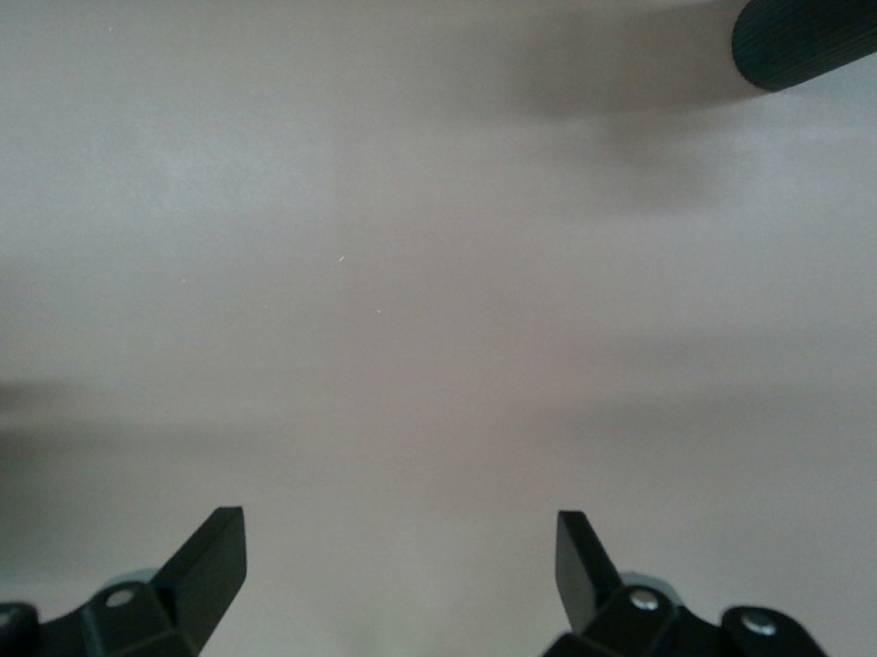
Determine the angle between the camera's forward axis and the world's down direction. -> 11°.
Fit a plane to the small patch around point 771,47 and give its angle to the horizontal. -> 82°.
